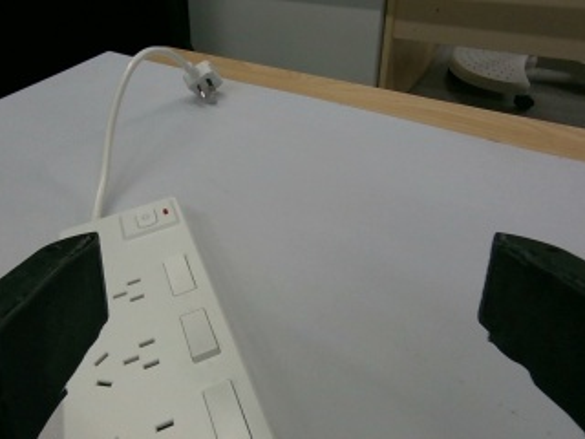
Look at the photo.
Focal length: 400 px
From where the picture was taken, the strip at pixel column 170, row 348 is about 19.3 centimetres away.
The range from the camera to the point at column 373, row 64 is 141.5 centimetres.
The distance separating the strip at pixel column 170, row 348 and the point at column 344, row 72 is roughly 143.6 centimetres.
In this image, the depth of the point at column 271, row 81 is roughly 51.1 centimetres.
